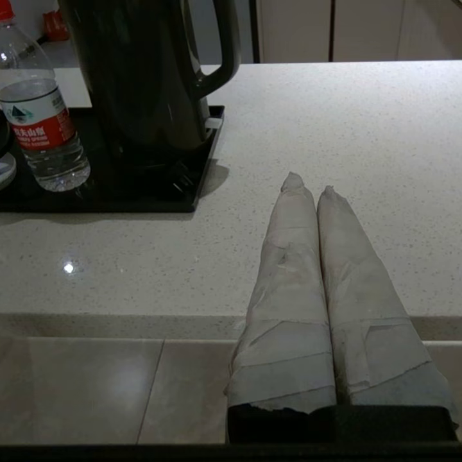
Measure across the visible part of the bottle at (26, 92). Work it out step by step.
Actual size: about 5.9 cm
Edges: (0, 104), (55, 80)
Size in the image = sqrt((55 - 0)^2 + (104 - 80)^2) = 60 px
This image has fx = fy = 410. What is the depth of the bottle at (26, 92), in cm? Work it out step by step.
Distance from the camera = focal length * actual size / size in the image = 410 * 5.9 / 60 = 40.3 cm
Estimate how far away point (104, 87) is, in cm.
44.6
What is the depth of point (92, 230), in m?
0.423
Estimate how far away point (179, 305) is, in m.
0.358
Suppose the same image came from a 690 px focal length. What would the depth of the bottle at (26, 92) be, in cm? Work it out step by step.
Distance from the camera = focal length * actual size / size in the image = 690 * 5.9 / 60 = 67.9 cm
